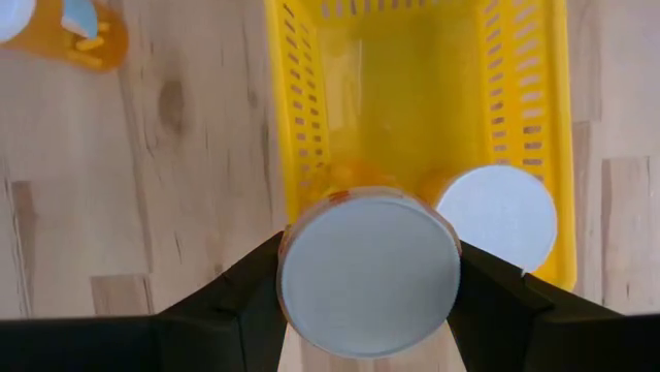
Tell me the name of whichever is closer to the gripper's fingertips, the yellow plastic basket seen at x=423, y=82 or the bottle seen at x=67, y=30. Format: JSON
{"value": "yellow plastic basket"}

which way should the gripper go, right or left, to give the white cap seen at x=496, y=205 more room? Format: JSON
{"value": "left"}

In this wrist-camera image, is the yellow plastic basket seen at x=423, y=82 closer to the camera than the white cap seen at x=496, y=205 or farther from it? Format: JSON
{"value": "farther"}

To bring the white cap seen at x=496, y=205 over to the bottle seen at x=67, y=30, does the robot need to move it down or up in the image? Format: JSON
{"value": "up"}

